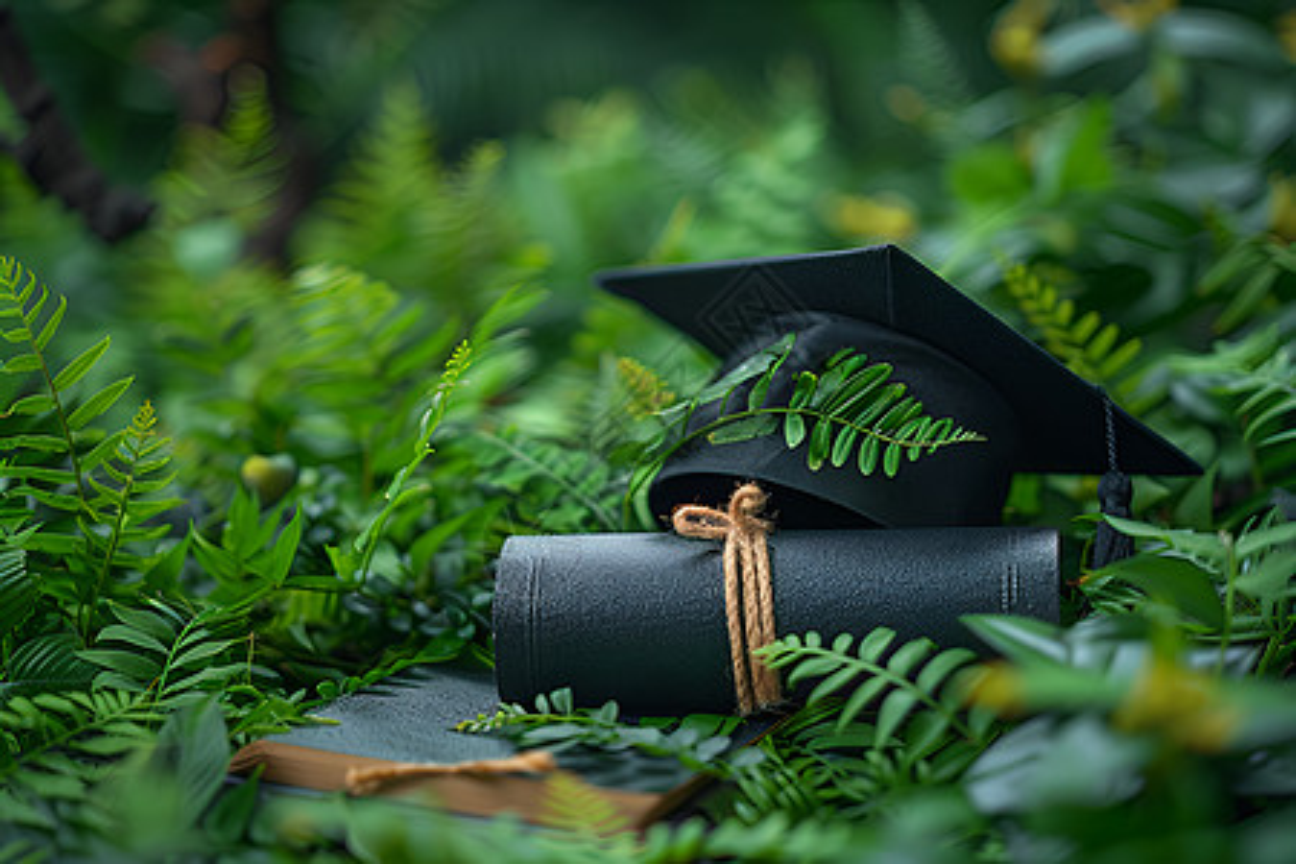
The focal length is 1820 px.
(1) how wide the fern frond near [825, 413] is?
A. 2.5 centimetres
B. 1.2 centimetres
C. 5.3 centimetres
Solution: C
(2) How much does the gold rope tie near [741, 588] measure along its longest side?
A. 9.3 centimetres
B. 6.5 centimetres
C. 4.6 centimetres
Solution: A
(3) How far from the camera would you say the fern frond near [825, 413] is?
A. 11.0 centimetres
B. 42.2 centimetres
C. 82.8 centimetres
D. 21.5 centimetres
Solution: C
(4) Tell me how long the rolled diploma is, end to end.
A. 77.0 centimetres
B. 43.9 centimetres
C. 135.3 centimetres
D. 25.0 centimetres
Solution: D
